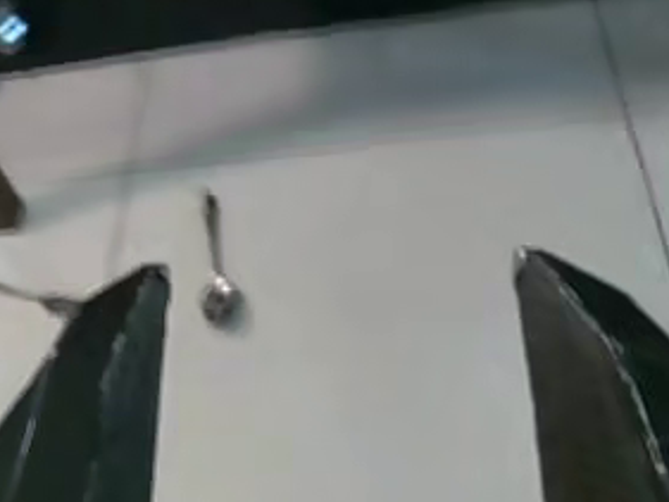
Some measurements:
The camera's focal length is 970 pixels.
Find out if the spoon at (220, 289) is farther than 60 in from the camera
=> no
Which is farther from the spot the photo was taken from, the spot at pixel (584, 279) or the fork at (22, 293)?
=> the fork at (22, 293)
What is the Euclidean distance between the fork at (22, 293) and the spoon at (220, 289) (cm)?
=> 21.4 cm
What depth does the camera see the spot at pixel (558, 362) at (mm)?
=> 102 mm
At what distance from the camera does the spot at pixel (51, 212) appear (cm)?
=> 102.4 cm
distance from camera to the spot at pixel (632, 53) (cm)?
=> 102.5 cm
